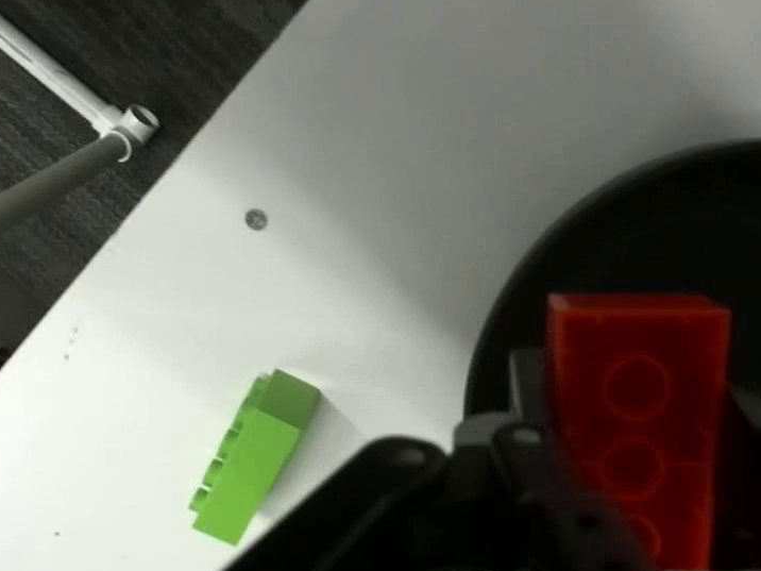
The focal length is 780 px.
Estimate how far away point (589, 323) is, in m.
0.15
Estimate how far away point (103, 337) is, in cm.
30.4
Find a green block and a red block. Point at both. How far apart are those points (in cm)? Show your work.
Green block: at (281, 402), depth ≈ 29.3 cm
Red block: at (635, 343), depth ≈ 15.4 cm
Gap across the image ≈ 10.7 cm
Depth gap = 29.3 − 15.4 = 13.9 cm
Total distance = √(gap across the image² + depth gap²) = √(10.7² + 13.9²) = 17.5 cm
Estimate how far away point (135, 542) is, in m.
0.35
